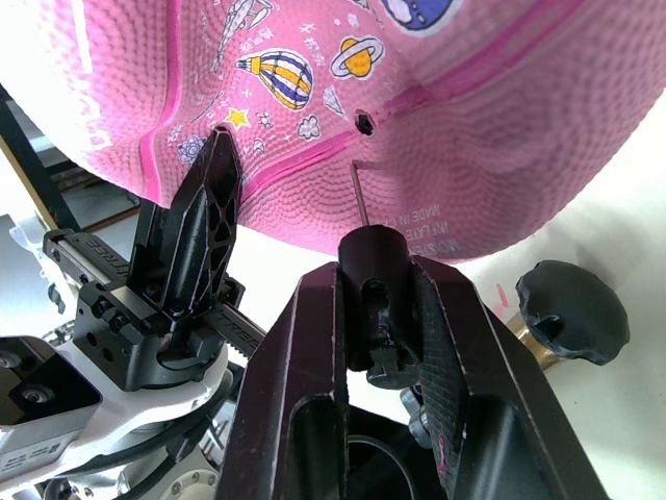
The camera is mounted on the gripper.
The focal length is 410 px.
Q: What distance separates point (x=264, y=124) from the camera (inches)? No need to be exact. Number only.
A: 5
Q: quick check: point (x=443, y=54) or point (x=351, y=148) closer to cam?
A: point (x=443, y=54)
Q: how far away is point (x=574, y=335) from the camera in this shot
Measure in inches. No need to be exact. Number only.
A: 6
